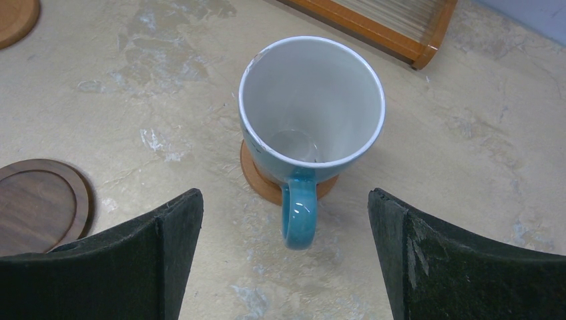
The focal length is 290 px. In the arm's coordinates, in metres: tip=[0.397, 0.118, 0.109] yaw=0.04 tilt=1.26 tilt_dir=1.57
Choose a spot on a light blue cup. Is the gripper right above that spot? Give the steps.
Light blue cup: pixel (311, 98)
Where the gripper would land: (280, 207)
Gap right in the image: about 0.022 m
Gap up in the image: about 0.082 m
Image right, in the arm's axes = (cos(yaw), sin(yaw)) = (cos(0.04), sin(0.04)) = (0.999, 0.040)
Image up, in the arm's axes = (-sin(yaw), cos(yaw)) = (-0.040, 0.999)
Move = gap right * image right + gap up * image up = 0.022 * (0.999, 0.040) + 0.082 * (-0.040, 0.999) = (0.019, 0.083) m
Target = tip + move = (0.397, 0.118) + (0.019, 0.083) = (0.416, 0.201) m
Distance to move = sqrt(0.019^2 + 0.083^2) = 0.085 m
Lined up (within 0.02 m)? 0.085 >= 0.02, so no
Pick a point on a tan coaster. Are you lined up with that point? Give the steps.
Tan coaster: pixel (265, 188)
Where the gripper would land: (280, 207)
Gap right in the image: about -0.008 m
Gap up in the image: about 0.029 m
Image right, in the arm's axes = (cos(yaw), sin(yaw)) = (cos(0.04), sin(0.04)) = (0.999, 0.040)
Image up, in the arm's axes = (-sin(yaw), cos(yaw)) = (-0.040, 0.999)
Move = gap right * image right + gap up * image up = -0.008 * (0.999, 0.040) + 0.029 * (-0.040, 0.999) = (-0.009, 0.029) m
Target = tip + move = (0.397, 0.118) + (-0.009, 0.029) = (0.388, 0.147) m
Distance to move = sqrt((-0.009)^2 + 0.029^2) = 0.030 m
Lined up (within 0.02 m)? 0.030 >= 0.02, so no
